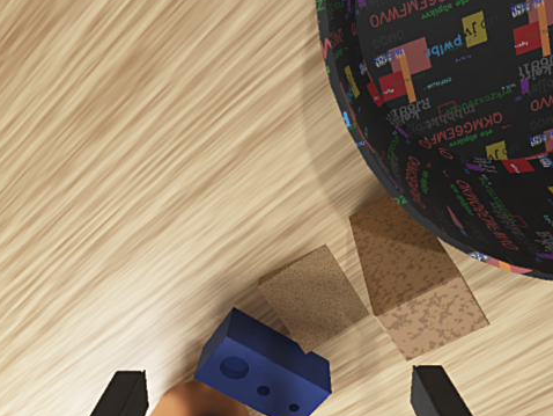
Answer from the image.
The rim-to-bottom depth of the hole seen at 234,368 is 0.008 metres.
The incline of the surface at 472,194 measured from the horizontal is 74°.
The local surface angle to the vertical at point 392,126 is 24°.
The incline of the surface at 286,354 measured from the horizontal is 90°.
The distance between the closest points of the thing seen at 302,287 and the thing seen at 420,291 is 0.022 metres.
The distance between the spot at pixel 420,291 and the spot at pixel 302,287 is 0.122 metres.
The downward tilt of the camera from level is 67°.
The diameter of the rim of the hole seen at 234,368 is 0.020 metres.
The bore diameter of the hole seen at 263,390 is 0.009 metres.
